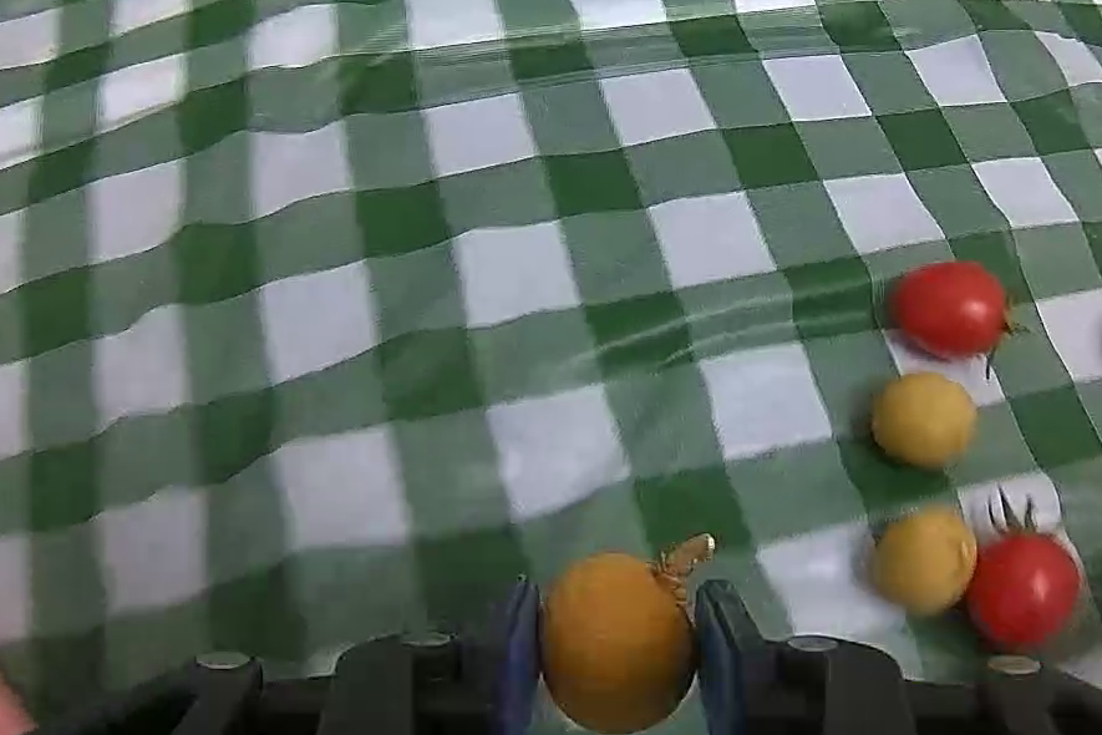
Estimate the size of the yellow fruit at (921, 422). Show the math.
Real size ≈ 2.6 cm
Edges: (908, 464), (938, 374)
Size in the image = √((938 - 908)² + (464 - 374)²) = 95 px
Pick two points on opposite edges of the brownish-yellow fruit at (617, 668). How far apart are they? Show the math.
Real size ≈ 2.8 cm
Edges: (617, 553), (617, 734)
Size in the image = 734 - 553 = 181 px
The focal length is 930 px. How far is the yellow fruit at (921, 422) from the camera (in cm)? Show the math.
Distance = focal length · real size / size in the image = 930 · 2.6 / 95 = 25.5 cm
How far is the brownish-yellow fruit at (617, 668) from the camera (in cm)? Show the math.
Distance = focal length · real size / size in the image = 930 · 2.8 / 181 = 14.4 cm
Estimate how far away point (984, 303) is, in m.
0.26
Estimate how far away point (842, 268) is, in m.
0.29
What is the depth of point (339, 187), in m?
0.28
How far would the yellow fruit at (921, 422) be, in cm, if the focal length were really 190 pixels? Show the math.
Distance = focal length · real size / size in the image = 190 · 2.6 / 95 = 5.2 cm
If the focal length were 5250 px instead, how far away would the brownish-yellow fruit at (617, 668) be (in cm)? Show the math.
Distance = focal length · real size / size in the image = 5250 · 2.8 / 181 = 81.2 cm
